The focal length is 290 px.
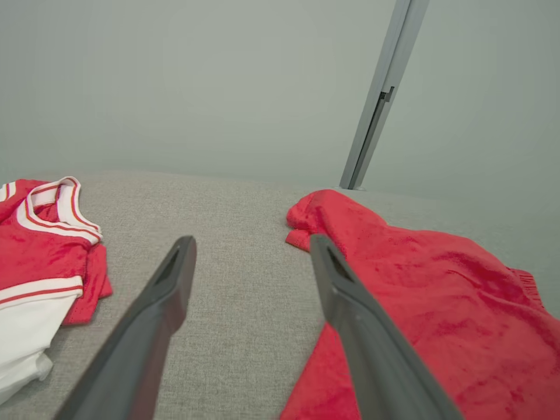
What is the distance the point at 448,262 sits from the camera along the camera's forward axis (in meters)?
0.273

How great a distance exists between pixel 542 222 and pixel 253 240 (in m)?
0.514

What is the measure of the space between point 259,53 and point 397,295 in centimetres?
54.6

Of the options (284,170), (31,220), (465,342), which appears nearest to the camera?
(465,342)

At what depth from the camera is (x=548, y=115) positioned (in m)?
0.736

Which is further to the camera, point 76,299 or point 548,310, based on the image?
point 548,310

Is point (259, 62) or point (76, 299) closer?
point (76, 299)

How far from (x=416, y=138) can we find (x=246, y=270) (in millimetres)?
655

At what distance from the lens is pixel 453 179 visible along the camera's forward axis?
2.720 ft

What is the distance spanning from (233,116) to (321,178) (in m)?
0.279

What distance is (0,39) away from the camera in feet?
1.658

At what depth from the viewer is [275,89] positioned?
2.096 ft

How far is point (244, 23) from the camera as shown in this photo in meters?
0.561

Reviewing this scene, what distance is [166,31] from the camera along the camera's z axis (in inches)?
21.65

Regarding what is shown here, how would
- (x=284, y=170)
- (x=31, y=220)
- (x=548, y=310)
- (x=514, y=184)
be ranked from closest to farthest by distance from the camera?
(x=31, y=220) → (x=548, y=310) → (x=284, y=170) → (x=514, y=184)

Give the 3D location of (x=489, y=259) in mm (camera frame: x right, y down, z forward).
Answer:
(191, 46, 276)

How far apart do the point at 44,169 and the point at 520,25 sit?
113.6cm

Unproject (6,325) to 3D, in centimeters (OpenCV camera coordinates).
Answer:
(-18.3, 7.8, 17.8)

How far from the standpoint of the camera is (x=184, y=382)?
18.7 centimetres

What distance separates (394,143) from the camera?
0.759 metres

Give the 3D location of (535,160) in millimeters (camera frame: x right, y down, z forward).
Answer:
(696, -136, 809)

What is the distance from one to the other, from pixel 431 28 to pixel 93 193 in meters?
0.714
